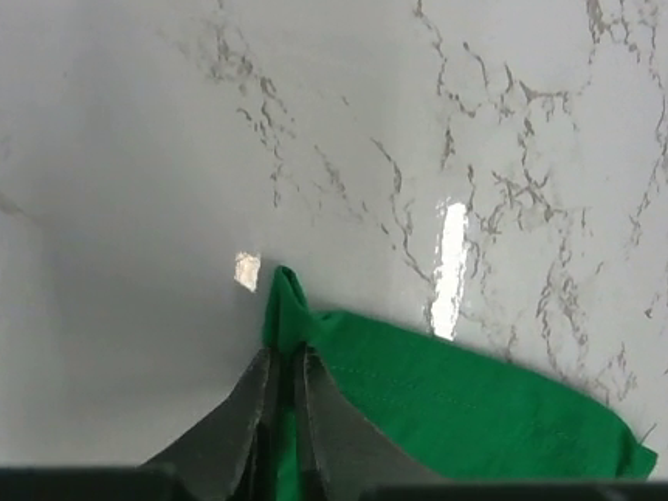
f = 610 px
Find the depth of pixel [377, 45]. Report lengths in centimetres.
14.2 cm.
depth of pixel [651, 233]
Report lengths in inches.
7.6 in.
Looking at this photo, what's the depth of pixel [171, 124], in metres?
0.127 m.
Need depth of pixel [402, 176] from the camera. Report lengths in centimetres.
15.3 cm.
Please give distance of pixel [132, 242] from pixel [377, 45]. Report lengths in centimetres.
7.1 cm.
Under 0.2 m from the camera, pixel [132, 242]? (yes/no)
Yes.
